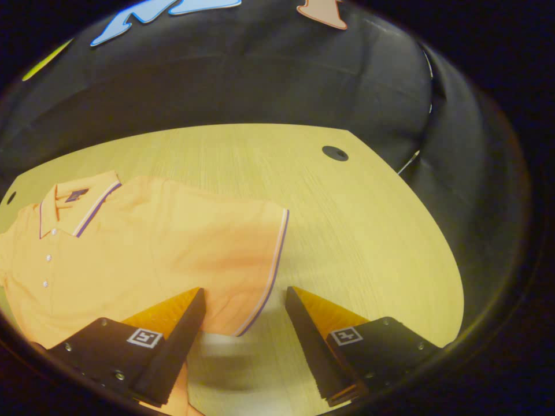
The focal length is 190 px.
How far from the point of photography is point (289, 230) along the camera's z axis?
0.628ft

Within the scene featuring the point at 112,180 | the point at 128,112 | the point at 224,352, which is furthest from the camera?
the point at 128,112

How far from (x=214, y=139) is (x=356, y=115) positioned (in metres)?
0.396

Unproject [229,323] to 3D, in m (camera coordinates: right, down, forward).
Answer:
(-0.033, 0.102, 0.114)

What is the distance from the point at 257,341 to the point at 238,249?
0.313 ft

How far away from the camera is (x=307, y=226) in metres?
0.199

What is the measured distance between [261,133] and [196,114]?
16.1cm

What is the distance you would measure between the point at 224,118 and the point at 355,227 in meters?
0.378

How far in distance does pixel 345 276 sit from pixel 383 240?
0.083 m

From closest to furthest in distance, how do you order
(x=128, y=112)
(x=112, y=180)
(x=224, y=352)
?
(x=224, y=352)
(x=112, y=180)
(x=128, y=112)

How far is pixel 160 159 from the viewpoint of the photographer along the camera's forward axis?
25.4cm

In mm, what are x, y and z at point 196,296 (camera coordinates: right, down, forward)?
(-57, 75, 113)

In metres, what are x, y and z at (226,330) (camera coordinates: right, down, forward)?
(-0.034, 0.107, 0.109)

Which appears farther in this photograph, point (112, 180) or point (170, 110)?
point (170, 110)

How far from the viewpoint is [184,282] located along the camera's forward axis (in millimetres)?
130

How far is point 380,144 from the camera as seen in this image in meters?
0.477

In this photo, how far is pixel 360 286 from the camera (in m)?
0.153

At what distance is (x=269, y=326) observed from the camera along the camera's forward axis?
0.389 feet

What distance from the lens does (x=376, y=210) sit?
0.788 ft

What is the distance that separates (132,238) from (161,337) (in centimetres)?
13.8

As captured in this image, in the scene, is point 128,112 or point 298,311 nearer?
point 298,311

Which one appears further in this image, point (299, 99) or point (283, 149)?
point (299, 99)

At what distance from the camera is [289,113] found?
1.339 ft
